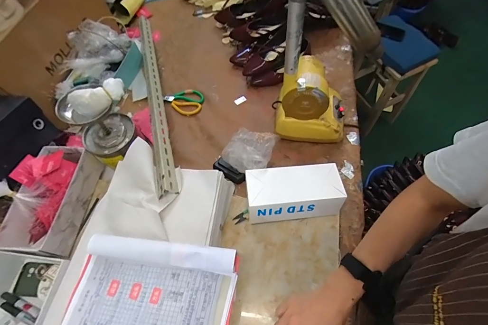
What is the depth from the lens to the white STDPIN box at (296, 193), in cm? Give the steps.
Edge pixels: (247, 199), (344, 188)
Actual size across the line of sight ≈ 25.6 cm
Apparent size = √((344 - 247)² + (199 - 188)²) = 98 px
Focal length ≈ 270 px
Depth = focal length · actual size / apparent size = 270 · 25.6 / 98 = 70.5 cm
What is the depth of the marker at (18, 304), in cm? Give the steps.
Edge pixels: (2, 293), (39, 314)
Actual size across the line of sight ≈ 9.9 cm
Apparent size = √((39 - 2)² + (314 - 293)²) = 43 px
Depth = focal length · actual size / apparent size = 270 · 9.9 / 43 = 62.2 cm
